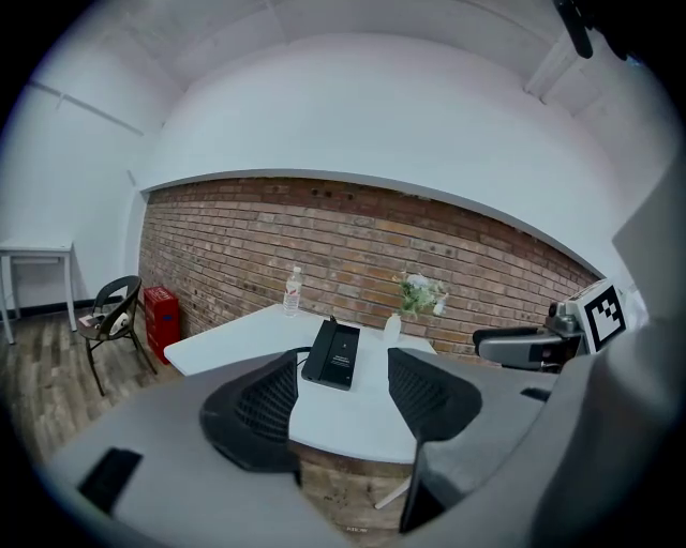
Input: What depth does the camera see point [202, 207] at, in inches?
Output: approximately 37.3 in
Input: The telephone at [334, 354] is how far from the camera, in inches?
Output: approximately 15.5 in
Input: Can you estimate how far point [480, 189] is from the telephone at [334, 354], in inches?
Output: approximately 34.8 in
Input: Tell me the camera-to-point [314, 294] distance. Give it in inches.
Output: approximately 32.3 in
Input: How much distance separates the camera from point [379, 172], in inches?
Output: approximately 24.5 in
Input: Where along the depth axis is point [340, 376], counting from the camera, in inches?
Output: approximately 13.6 in
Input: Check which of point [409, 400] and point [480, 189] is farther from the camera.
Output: point [480, 189]
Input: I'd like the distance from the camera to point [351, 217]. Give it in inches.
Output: approximately 31.0 in
